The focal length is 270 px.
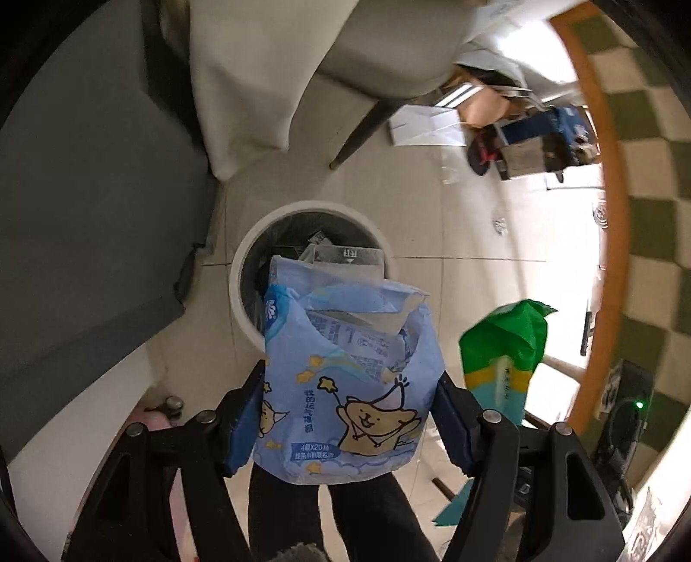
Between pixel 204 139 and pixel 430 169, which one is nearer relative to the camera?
pixel 204 139

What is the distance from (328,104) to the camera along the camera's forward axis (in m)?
0.582

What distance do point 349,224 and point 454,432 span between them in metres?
0.364

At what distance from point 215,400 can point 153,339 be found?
23.9 centimetres

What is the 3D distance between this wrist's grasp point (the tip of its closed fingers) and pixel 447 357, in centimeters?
77.5

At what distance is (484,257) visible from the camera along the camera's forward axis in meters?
0.788

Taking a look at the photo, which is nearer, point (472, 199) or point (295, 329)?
point (295, 329)

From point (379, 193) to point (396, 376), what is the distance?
0.642 metres

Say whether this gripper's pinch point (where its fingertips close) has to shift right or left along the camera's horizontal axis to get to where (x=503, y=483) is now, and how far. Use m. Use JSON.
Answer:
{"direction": "right", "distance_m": 0.038}

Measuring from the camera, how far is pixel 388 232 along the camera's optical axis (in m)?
0.689

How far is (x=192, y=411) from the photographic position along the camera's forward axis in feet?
1.996

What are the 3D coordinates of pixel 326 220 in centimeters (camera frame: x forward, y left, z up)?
(41.3, 3.3, 11.2)

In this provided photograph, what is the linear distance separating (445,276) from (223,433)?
2.529 ft

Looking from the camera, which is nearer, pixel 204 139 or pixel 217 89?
pixel 217 89

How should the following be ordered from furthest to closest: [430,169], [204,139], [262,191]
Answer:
[430,169]
[262,191]
[204,139]

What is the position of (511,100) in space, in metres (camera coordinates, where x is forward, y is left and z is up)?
(0.563, -0.523, 0.608)

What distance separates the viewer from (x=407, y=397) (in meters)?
0.093

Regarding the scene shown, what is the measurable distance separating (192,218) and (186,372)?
0.403 metres

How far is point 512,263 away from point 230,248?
2.972 feet

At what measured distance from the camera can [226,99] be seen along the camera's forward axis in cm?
25.2

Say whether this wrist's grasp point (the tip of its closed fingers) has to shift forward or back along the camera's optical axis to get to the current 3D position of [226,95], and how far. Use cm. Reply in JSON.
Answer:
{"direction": "forward", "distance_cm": 11.1}

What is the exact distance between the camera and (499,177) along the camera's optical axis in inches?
29.84

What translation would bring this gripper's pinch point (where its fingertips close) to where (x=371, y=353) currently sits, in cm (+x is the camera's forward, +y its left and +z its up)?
(-2.8, -0.9, 1.0)

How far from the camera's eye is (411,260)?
0.720 metres

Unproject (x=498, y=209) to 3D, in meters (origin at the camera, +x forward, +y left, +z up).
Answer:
(0.775, -0.513, 0.278)

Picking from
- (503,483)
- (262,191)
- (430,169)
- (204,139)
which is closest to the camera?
(503,483)

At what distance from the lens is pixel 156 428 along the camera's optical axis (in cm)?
44.5
